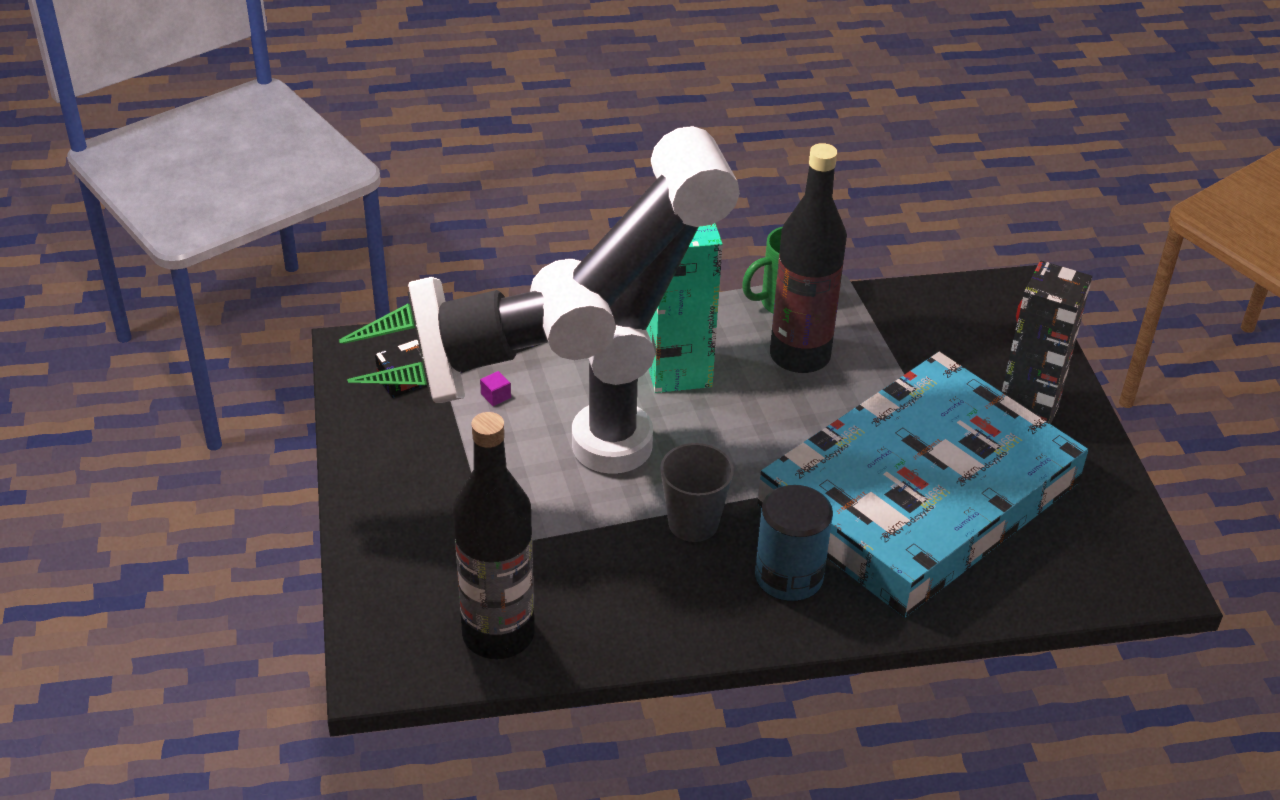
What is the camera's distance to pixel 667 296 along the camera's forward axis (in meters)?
1.973

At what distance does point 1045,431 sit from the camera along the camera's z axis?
6.437 ft

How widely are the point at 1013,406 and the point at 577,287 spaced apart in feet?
1.862

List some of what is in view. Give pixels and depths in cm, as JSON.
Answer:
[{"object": "bottle", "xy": [809, 272], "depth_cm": 200.0}]

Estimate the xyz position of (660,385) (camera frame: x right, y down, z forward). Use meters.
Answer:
(0.025, -0.017, 2.067)

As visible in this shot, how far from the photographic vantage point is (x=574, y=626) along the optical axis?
181.0cm

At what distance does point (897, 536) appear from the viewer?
1.838 m

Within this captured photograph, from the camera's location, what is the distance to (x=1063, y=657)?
2912mm

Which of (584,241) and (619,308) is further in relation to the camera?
(584,241)

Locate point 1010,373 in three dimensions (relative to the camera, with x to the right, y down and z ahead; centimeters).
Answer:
(42.9, -3.1, 199.4)

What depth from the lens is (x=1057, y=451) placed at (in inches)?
76.32

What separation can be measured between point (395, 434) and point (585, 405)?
22.7cm

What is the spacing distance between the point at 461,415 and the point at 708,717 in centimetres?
96.9

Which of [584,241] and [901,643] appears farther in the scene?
[584,241]

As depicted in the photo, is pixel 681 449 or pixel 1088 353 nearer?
pixel 681 449

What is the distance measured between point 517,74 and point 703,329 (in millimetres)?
2315

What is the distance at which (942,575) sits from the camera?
1838 millimetres

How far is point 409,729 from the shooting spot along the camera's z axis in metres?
2.773
